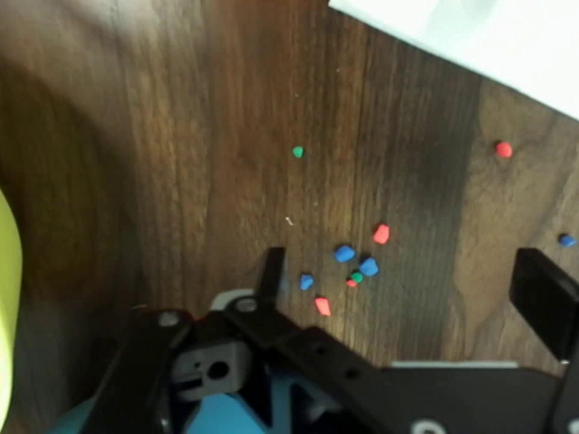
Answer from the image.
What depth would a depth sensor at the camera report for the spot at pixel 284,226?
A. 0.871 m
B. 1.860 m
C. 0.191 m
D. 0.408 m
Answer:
C
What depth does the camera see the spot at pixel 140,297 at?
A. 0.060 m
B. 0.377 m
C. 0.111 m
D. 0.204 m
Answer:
D
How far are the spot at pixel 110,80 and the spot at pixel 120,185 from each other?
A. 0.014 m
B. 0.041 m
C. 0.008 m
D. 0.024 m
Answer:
B
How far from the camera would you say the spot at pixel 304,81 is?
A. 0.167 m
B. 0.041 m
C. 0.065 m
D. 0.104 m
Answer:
A
